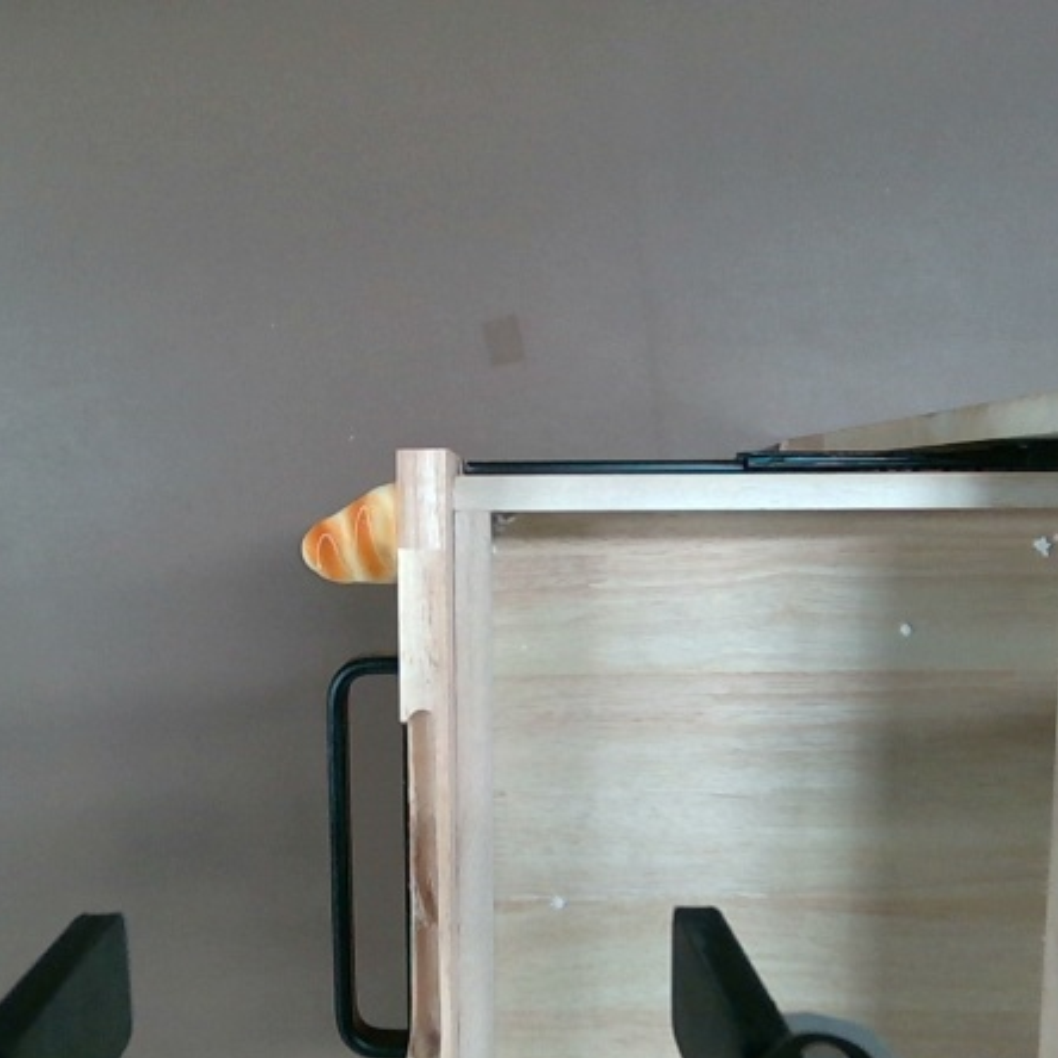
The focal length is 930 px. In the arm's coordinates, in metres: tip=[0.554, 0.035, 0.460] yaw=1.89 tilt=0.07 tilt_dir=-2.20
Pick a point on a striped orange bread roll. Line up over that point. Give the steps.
Striped orange bread roll: pixel (351, 546)
Spot straight below the gripper: (440, 696)
Error right in the picture ≈ -0.072 m
Error up in the picture ≈ 0.030 m
Picture right, in the arm's axes = (cos(yaw), sin(yaw)) = (cos(1.89), sin(1.89)) = (-0.314, 0.949)
Picture up, in the arm's axes = (-sin(yaw), cos(yaw)) = (-0.949, -0.314)
Move = error right · picture right + error up · picture up = -0.072 · (-0.314, 0.949) + 0.030 · (-0.949, -0.314) = (-0.006, -0.078) m
New position = tip + move = (0.554, 0.035) + (-0.006, -0.078) = (0.548, -0.043) m
Distance to move = √((-0.006)² + (-0.078)²) = 0.078 m
Lined up before the move (within 0.02 m)? 0.078 ≥ 0.02, so no
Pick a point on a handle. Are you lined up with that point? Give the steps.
Handle: pixel (377, 1042)
Spot straight below the gripper: (440, 696)
Error right in the picture ≈ -0.032 m
Error up in the picture ≈ -0.162 m
Picture right, in the arm's axes = (cos(yaw), sin(yaw)) = (cos(1.89), sin(1.89)) = (-0.314, 0.949)
Picture up, in the arm's axes = (-sin(yaw), cos(yaw)) = (-0.949, -0.314)
Move = error right · picture right + error up · picture up = -0.032 · (-0.314, 0.949) + (-0.162) · (-0.949, -0.314) = (0.164, 0.021) m
New position = tip + move = (0.554, 0.035) + (0.164, 0.021) = (0.718, 0.056) m
Distance to move = √(0.164² + 0.021²) = 0.165 m
Lined up (within 0.02 m)? 0.165 ≥ 0.02, so no
